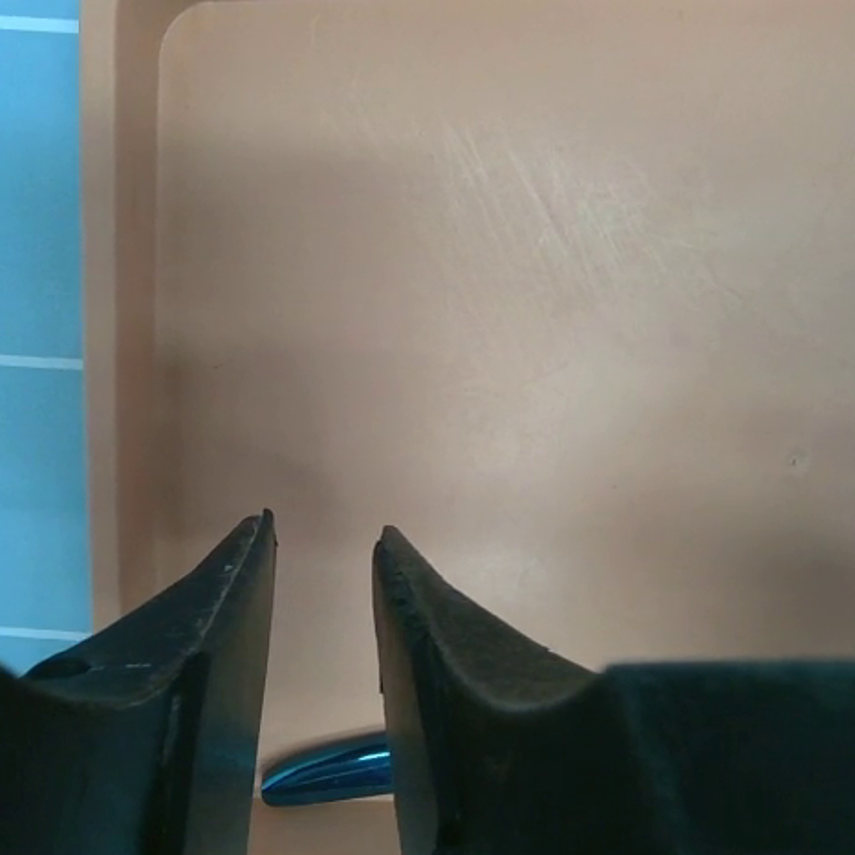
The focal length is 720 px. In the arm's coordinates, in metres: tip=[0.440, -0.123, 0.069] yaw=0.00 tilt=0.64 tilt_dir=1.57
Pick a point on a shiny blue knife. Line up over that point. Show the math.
Shiny blue knife: at (352, 768)
Where the gripper would land: (323, 488)
Error right in the picture ≈ 0.008 m
Error up in the picture ≈ -0.080 m
Picture right, in the arm's axes = (cos(yaw), sin(yaw)) = (cos(0.00), sin(0.00)) = (1.000, 0.000)
Picture up, in the arm's axes = (-sin(yaw), cos(yaw)) = (0.000, 1.000)
Move = error right × picture right + error up × picture up = 0.008 × (1.000, 0.000) + (-0.080) × (0.000, 1.000) = (0.008, -0.080) m
Goal = tip + move = (0.440, -0.123) + (0.008, -0.080) = (0.448, -0.203) m
Length of the move = √(0.008² + (-0.080)²) = 0.080 m
Lined up to begin with (within 0.02 m)? 0.080 ≥ 0.02, so no
